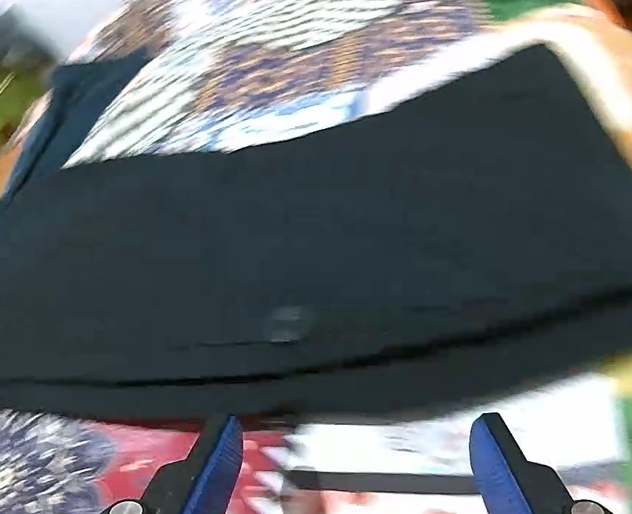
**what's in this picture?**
a dark piece of fabric lies across a colorful patchwork-style cloth, with two black and blue gripper fingers at the bottom edge.

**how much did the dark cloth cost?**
can't tell from the photo

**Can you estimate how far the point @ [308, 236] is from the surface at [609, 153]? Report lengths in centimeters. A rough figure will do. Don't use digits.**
fourteen centimetres

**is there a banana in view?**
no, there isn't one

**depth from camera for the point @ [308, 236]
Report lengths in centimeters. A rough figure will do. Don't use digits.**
twenty centimetres

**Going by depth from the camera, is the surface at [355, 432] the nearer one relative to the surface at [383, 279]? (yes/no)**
yes

